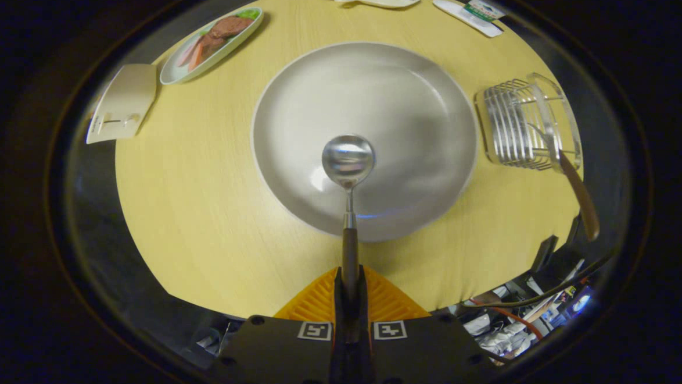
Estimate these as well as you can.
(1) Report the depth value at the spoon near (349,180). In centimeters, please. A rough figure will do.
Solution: 17 cm
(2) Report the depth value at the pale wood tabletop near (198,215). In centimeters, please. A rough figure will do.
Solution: 20 cm
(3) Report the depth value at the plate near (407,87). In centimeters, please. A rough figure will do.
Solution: 16 cm
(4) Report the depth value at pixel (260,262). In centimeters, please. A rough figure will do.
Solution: 21 cm
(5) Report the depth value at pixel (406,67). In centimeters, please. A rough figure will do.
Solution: 15 cm
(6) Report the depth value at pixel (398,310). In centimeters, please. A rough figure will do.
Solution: 8 cm
